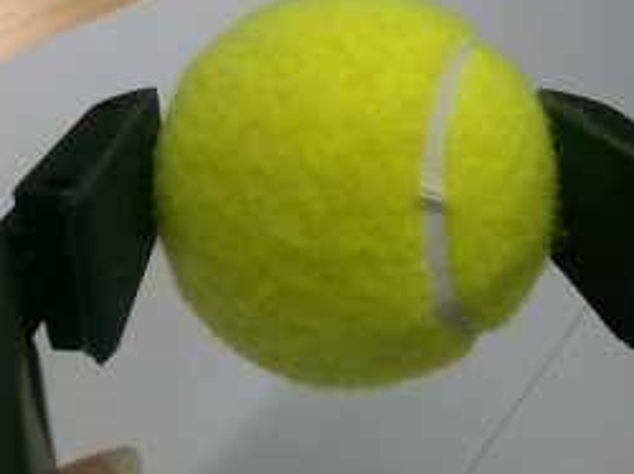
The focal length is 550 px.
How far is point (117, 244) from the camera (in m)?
0.086
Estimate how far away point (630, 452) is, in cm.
22.3
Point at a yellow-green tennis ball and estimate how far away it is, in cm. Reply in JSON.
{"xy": [356, 160], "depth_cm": 7.7}
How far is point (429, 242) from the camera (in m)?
0.078
